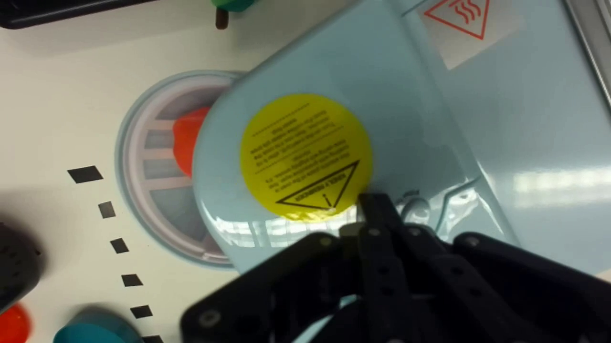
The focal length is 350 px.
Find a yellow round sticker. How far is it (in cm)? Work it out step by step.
Location: (306, 165)
Edges: (240, 157), (372, 157)
Size in the image = 372 - 240 = 132 px
True size ~ 6.4 cm
Depth = focal length * true size / size in the image = 350 * 6.4 / 132 = 17.0 cm
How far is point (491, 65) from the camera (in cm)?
15.2
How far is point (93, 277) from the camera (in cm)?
46.1
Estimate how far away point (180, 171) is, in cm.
22.1
